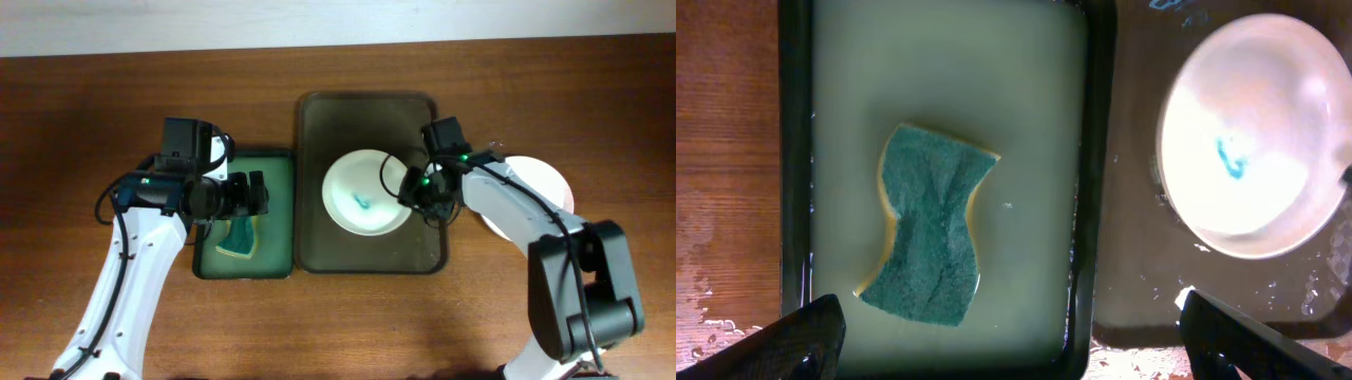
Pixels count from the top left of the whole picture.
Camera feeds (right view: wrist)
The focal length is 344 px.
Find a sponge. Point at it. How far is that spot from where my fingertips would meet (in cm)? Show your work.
Where the fingertips would meet: pixel (1012, 311), depth ~ 9.5 cm
Sponge: pixel (931, 226), depth ~ 22.0 cm
Ahead = object depth - fingertip depth = 22.0 - 9.5 = 12.5 cm
Right of the fingertips ~ -5.3 cm
Down from the fingertips ~ -1.1 cm
Straight-line distance = sqrt(ahead**2 + right**2 + down**2) = sqrt(12.5**2 + (-5.3)**2 + (-1.1)**2) = 13.6 cm
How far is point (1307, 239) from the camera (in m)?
0.299
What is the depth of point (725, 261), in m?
0.214
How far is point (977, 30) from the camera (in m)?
0.229
